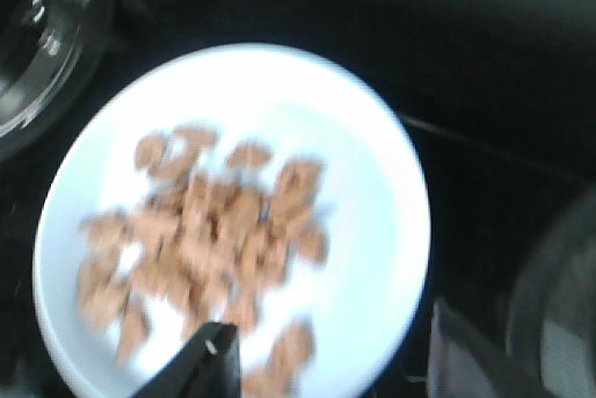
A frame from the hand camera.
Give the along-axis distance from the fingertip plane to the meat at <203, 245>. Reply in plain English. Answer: Roughly 15.1 centimetres.
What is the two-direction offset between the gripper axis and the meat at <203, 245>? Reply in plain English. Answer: The gripper should go 6.0 centimetres left and 4.4 centimetres down.
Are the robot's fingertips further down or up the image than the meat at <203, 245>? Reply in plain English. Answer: In the image, the robot's fingertips appear further down.
